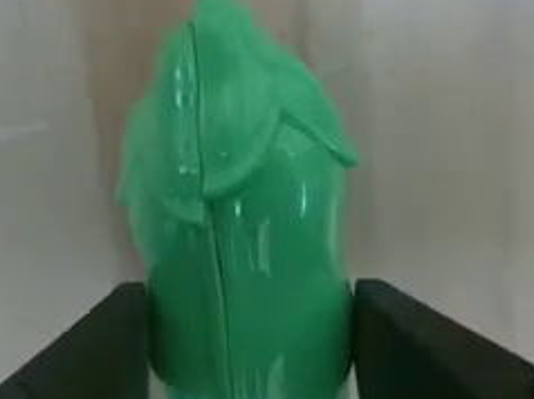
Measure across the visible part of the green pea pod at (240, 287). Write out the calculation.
True size ≈ 2.7 cm
Edges: (152, 288), (349, 287)
Size in the image = √((349 - 152)² + (288 - 287)²) = 197 px
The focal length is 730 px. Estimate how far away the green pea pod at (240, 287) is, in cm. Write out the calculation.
Depth = focal length × true size / size in the image = 730 × 2.7 / 197 = 10.0 cm
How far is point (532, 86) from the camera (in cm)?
11.6
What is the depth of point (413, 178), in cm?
12.0
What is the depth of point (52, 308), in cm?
12.6
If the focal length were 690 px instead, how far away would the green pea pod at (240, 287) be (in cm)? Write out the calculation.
Depth = focal length × true size / size in the image = 690 × 2.7 / 197 = 9.5 cm
